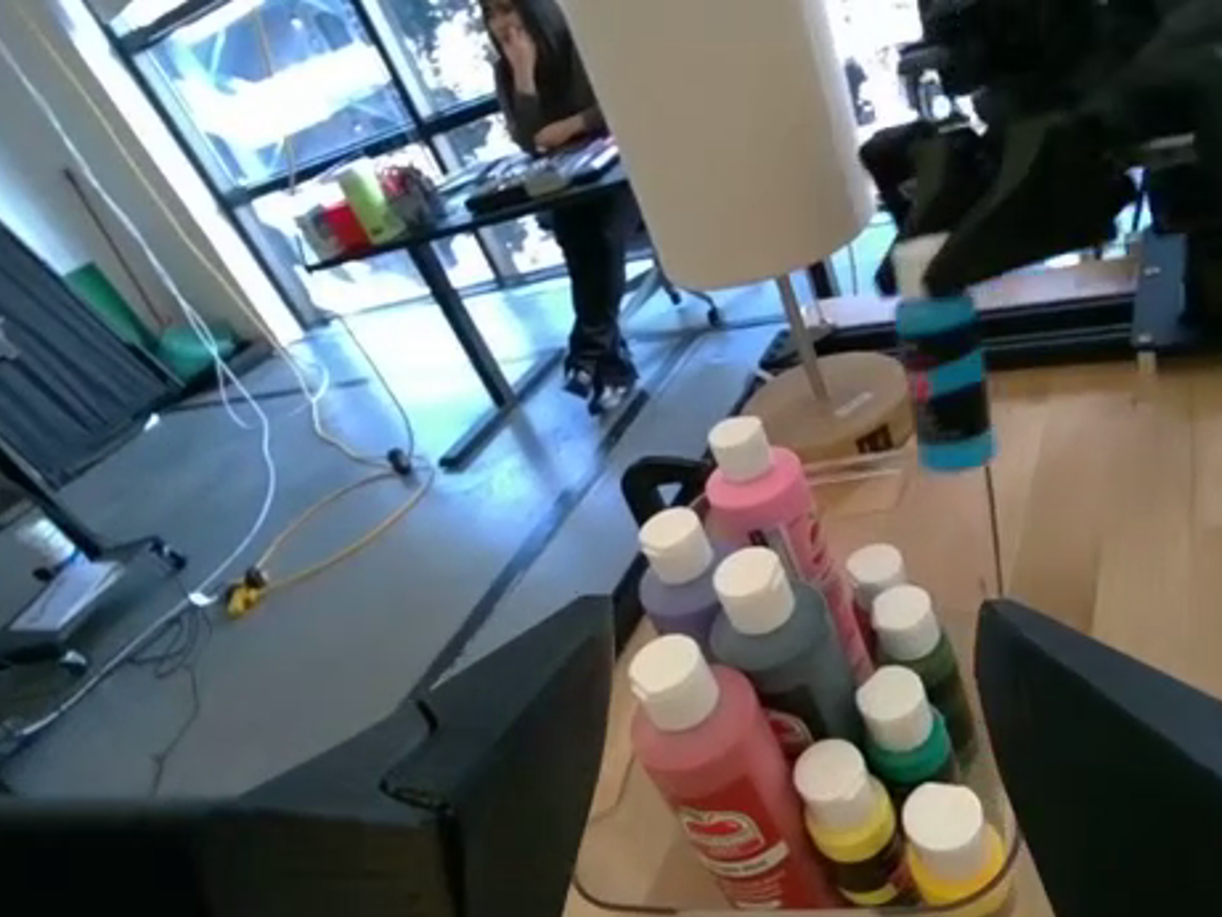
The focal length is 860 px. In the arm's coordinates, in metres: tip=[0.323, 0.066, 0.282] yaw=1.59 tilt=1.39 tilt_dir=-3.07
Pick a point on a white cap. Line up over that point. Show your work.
White cap: pixel (671, 679)
Where the gripper would land: below the image
Offset right in the image ≈ -0.065 m
Offset up in the image ≈ 0.136 m
Image right, in the arm's axes = (cos(yaw), sin(yaw)) = (cos(1.59), sin(1.59)) = (-0.019, 1.000)
Image up, in the arm's axes = (-sin(yaw), cos(yaw)) = (-1.000, -0.019)
Move = offset right × image right + offset up × image up = -0.065 × (-0.019, 1.000) + 0.136 × (-1.000, -0.019) = (-0.135, -0.068) m
New position = tip + move = (0.323, 0.066) + (-0.135, -0.068) = (0.188, -0.002) m
Length of the move = √((-0.135)² + (-0.068)²) = 0.151 m
Lined up before the move (within 0.02 m)? 0.151 ≥ 0.02, so no
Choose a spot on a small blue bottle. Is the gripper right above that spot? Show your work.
Small blue bottle: pixel (937, 332)
Where the gripper would land: below the image
Offset right in the image ≈ 0.061 m
Offset up in the image ≈ 0.250 m
Image right, in the arm's axes = (cos(yaw), sin(yaw)) = (cos(1.59), sin(1.59)) = (-0.019, 1.000)
Image up, in the arm's axes = (-sin(yaw), cos(yaw)) = (-1.000, -0.019)
Move = offset right × image right + offset up × image up = 0.061 × (-0.019, 1.000) + 0.250 × (-1.000, -0.019) = (-0.251, 0.056) m
New position = tip + move = (0.323, 0.066) + (-0.251, 0.056) = (0.072, 0.122) m
Length of the move = √((-0.251)² + 0.056²) = 0.257 m
Lined up (within 0.02 m)? 0.257 ≥ 0.02, so no
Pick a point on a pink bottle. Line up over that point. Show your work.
Pink bottle: pixel (709, 751)
Where the gripper would land: below the image
Offset right in the image ≈ -0.062 m
Offset up in the image ≈ 0.128 m
Image right, in the arm's axes = (cos(yaw), sin(yaw)) = (cos(1.59), sin(1.59)) = (-0.019, 1.000)
Image up, in the arm's axes = (-sin(yaw), cos(yaw)) = (-1.000, -0.019)
Move = offset right × image right + offset up × image up = -0.062 × (-0.019, 1.000) + 0.128 × (-1.000, -0.019) = (-0.127, -0.064) m
New position = tip + move = (0.323, 0.066) + (-0.127, -0.064) = (0.196, 0.002) m
Length of the move = √((-0.127)² + (-0.064)²) = 0.142 m
Lined up before the move (within 0.02 m)? 0.142 ≥ 0.02, so no
